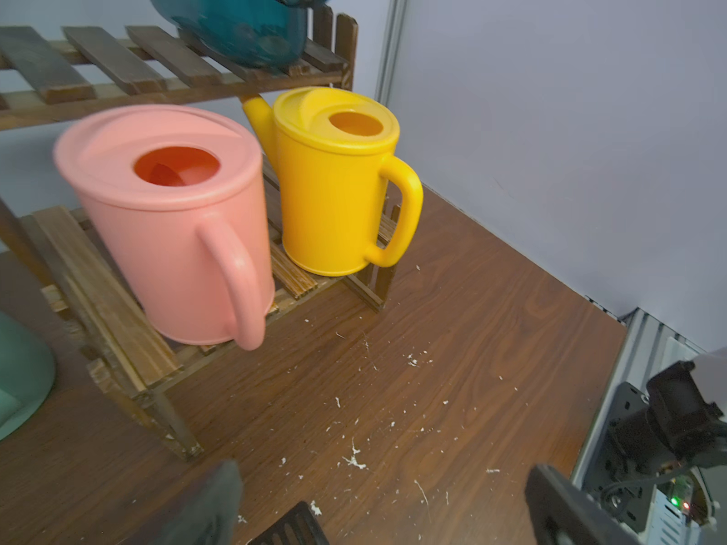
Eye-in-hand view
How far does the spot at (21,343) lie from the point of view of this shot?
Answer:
It's roughly 319 mm from the lens.
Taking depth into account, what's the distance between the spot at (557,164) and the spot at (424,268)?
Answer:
It comes to 317 mm.
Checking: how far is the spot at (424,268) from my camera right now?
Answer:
It's about 595 mm away.
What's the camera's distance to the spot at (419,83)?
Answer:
Close to 743 mm.
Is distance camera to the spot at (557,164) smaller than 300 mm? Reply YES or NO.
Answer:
NO
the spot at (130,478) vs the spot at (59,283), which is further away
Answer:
The farther one is the spot at (130,478).
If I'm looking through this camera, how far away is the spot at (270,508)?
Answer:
About 300 mm.
